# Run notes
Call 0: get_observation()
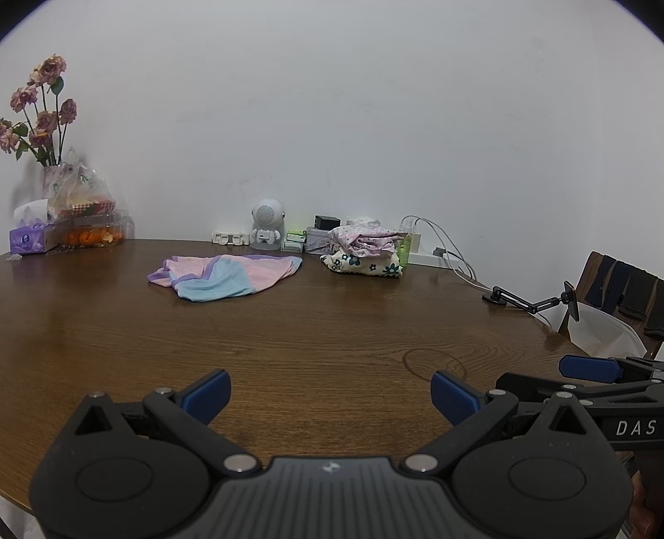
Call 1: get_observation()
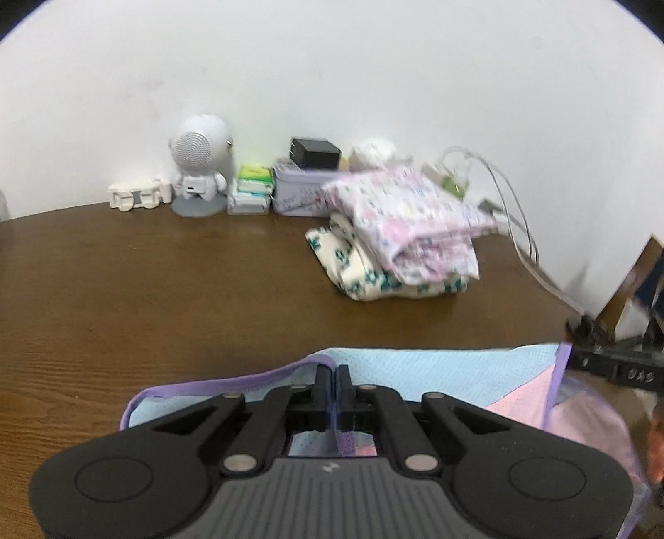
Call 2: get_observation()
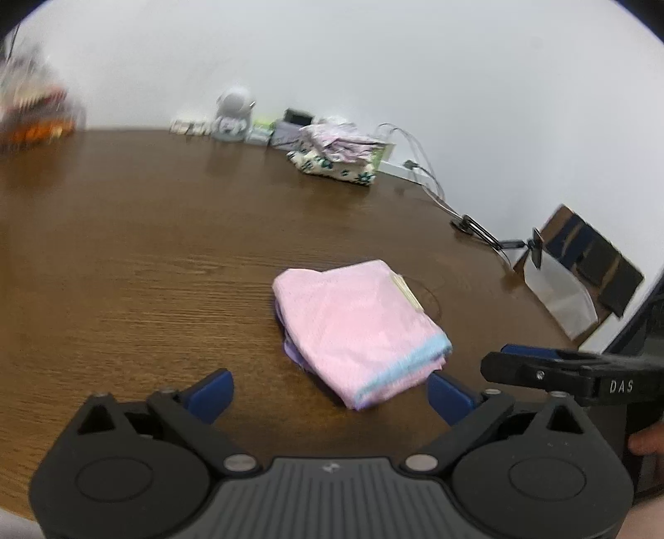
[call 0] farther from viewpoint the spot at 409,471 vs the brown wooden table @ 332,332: brown wooden table @ 332,332
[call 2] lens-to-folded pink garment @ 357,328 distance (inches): 8.8
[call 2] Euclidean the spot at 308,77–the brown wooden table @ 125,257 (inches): 24.9
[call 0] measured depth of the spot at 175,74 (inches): 23.9
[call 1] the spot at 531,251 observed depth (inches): 19.1
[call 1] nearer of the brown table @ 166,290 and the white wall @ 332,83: brown table
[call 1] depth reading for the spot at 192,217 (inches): 14.3
